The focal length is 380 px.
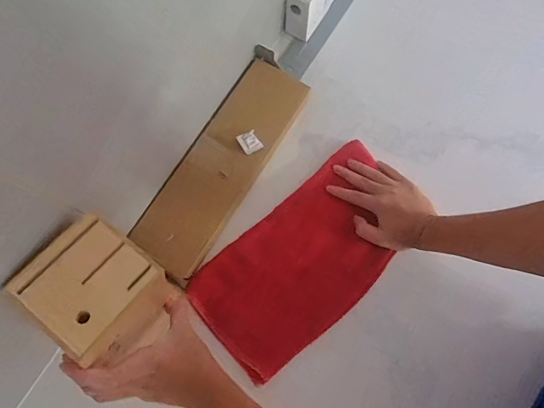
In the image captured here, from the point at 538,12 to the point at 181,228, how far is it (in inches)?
30.09

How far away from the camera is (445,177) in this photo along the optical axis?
1.940ft

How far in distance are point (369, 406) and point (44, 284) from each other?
1.445 ft

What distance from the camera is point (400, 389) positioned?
0.539m

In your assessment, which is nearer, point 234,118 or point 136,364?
point 136,364

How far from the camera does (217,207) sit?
553mm

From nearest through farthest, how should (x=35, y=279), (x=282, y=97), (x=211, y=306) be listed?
(x=35, y=279) → (x=211, y=306) → (x=282, y=97)

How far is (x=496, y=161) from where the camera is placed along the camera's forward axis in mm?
604

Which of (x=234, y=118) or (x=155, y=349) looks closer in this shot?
(x=155, y=349)

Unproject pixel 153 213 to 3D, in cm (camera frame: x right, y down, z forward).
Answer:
(-16.5, 1.4, 53.4)

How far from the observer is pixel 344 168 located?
580 mm

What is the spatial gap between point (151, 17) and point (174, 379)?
1.583 feet

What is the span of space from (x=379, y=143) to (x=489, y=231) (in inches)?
8.78

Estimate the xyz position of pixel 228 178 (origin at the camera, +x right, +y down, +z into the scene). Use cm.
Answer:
(-6.3, -3.7, 55.3)

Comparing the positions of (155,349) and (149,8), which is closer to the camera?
(155,349)

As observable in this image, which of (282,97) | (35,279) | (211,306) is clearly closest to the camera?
(35,279)

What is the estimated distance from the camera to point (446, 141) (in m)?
0.616

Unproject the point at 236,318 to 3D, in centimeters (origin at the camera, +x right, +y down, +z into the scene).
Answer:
(-5.0, 15.9, 53.1)

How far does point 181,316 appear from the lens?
0.431 m

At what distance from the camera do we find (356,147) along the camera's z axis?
1.937 ft

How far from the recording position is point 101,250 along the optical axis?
363mm

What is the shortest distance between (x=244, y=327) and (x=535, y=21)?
2.531 feet

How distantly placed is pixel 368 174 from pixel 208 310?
0.305 meters
